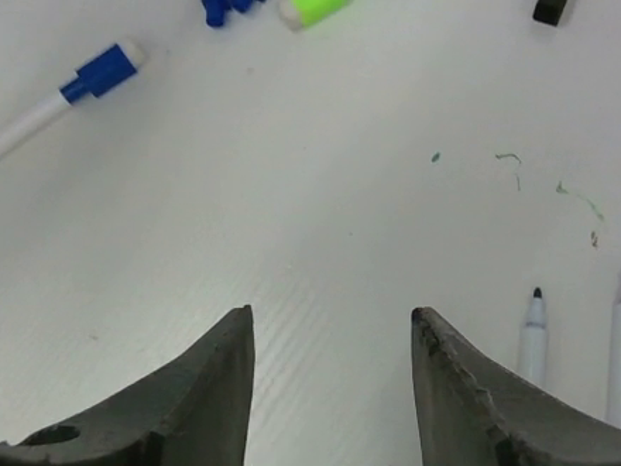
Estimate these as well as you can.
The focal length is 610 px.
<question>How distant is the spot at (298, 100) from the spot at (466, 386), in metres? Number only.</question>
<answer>0.21</answer>
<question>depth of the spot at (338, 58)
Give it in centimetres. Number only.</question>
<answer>29</answer>
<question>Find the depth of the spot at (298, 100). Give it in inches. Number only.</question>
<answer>11</answer>
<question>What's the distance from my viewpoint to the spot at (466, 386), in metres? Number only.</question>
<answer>0.09</answer>
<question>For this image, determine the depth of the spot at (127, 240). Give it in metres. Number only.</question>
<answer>0.27</answer>
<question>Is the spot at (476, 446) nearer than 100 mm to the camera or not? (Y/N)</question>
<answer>Y</answer>
